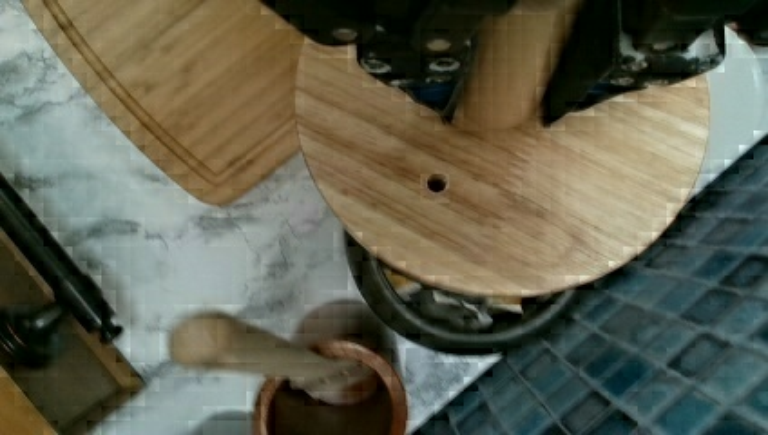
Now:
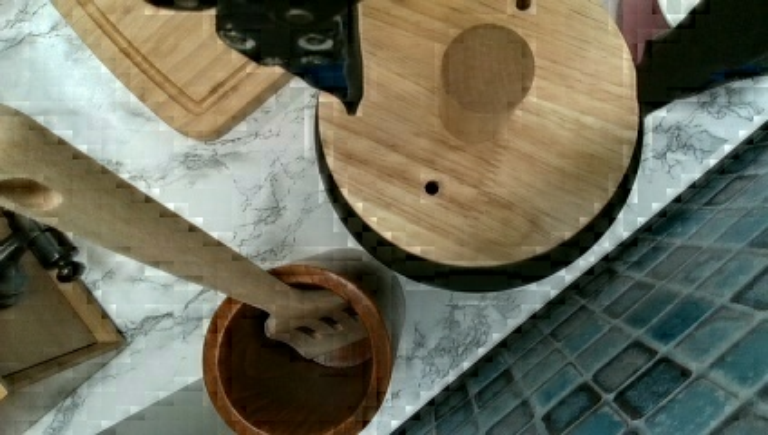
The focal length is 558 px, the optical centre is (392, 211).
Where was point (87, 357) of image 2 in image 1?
[120, 406]
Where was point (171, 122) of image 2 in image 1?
[192, 191]
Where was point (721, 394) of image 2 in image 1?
out of view
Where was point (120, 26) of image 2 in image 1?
[142, 102]
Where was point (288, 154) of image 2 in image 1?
[296, 218]
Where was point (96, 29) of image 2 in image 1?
[119, 104]
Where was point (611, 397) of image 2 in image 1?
out of view
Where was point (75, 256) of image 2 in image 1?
[112, 318]
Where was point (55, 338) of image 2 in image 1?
[90, 390]
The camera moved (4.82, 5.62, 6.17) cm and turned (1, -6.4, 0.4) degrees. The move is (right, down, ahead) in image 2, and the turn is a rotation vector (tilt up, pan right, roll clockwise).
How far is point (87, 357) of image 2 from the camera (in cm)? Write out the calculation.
Match in image 1: (120, 406)
Lens distortion: small
With the camera's turn undone = (120, 406) rotated by (-1, 6.4, -0.4) degrees = (193, 409)
Parallax in x = 193 - 87 = 106 px
Pixels from centre = 193 - 392 = -199 px
Depth = (focal length * move right - pixels from centre * move ahead) / parallax = (558 * 4.82 - (-199) * 6.17) / 106 = (2689.56 - (-1227.83)) / 106 = 3917.39 / 106 = 37.0 cm
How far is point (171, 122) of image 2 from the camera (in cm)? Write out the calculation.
Match in image 1: (192, 191)
Lens distortion: small
With the camera's turn undone = (192, 191) rotated by (-1, 6.4, -0.4) degrees = (260, 202)
Parallax in x = 260 - 171 = 89 px
Pixels from centre = 260 - 392 = -132 px
Depth = (focal length * move right - pixels from centre * move ahead) / parallax = (558 * 4.82 - (-132) * 6.17) / 89 = (2689.56 - (-814.44)) / 89 = 3504 / 89 = 39.4 cm
